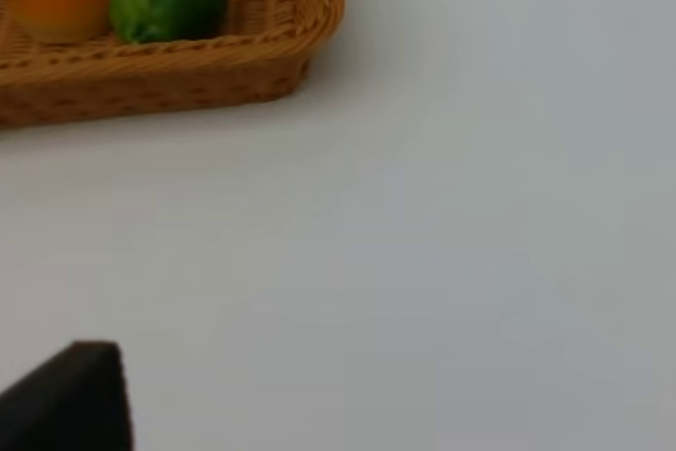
Question: Fingertips to the tan basket at x=145, y=75, what's the distance in millimeters?
Answer: around 384 mm

